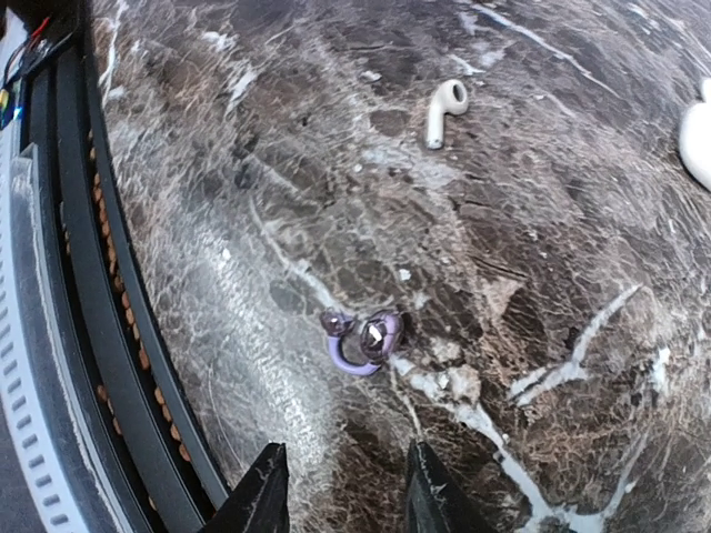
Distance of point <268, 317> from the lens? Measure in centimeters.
14.1

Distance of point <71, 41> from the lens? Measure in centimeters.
21.8

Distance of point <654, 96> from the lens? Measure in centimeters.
14.1

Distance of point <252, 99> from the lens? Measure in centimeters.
16.9

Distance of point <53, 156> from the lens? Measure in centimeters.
18.6

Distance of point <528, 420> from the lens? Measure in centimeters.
11.8

